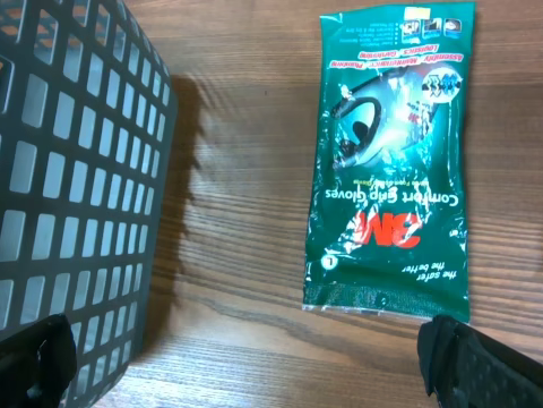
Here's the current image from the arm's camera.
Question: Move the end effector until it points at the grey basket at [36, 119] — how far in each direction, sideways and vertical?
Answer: Left by 11.6 cm, up by 2.7 cm

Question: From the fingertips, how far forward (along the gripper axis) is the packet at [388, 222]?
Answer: Approx. 22.0 cm

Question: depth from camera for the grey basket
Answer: Approx. 19.7 cm

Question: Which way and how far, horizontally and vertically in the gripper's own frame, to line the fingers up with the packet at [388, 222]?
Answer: Right by 12.3 cm, down by 8.8 cm

